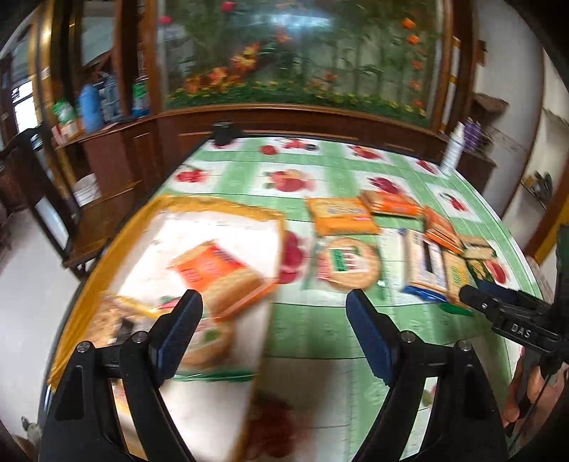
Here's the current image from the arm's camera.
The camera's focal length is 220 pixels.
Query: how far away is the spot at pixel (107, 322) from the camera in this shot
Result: Around 13.1 cm.
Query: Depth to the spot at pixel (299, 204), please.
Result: Around 34.7 cm.
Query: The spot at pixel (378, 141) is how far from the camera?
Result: Around 115.3 cm.
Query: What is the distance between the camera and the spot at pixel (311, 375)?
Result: Around 16.4 cm.
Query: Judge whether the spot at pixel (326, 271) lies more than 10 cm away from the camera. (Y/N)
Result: Y.
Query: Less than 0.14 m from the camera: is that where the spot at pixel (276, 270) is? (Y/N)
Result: N.
